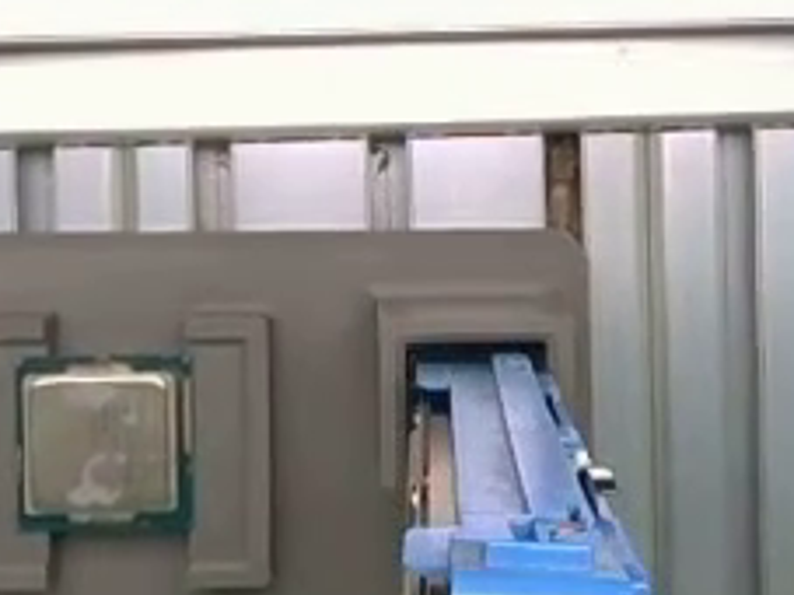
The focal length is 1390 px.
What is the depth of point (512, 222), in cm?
31.7
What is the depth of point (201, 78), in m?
0.31
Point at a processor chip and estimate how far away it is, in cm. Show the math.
Location: (103, 418)
Edge pixels: (101, 358), (101, 526)
Size in the image = 526 - 358 = 168 px
Physical size: about 3.6 cm
Depth = focal length * physical size / size in the image = 1390 * 3.6 / 168 = 29.8 cm
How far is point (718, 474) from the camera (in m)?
0.32
